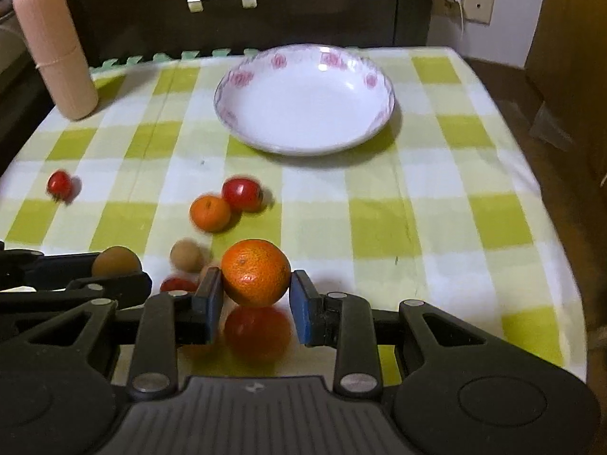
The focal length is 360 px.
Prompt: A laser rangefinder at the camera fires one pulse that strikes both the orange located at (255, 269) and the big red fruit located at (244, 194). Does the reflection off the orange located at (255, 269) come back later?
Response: no

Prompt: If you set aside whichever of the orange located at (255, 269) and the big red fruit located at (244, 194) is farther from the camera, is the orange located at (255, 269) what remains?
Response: yes

